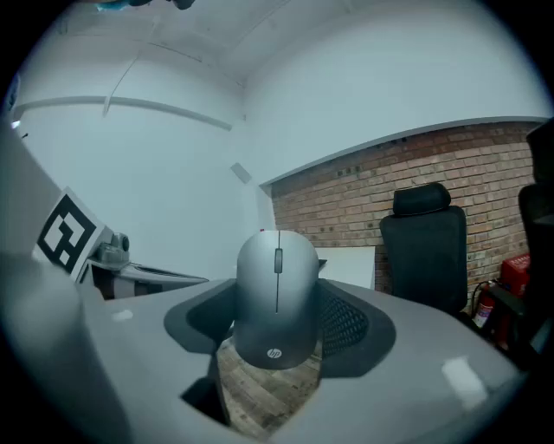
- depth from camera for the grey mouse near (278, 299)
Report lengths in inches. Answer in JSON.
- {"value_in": 3.1}
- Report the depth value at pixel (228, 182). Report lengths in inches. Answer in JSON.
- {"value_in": 46.4}
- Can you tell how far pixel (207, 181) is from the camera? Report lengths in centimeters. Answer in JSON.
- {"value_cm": 103.9}
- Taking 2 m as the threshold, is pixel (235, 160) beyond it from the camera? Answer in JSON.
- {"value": false}
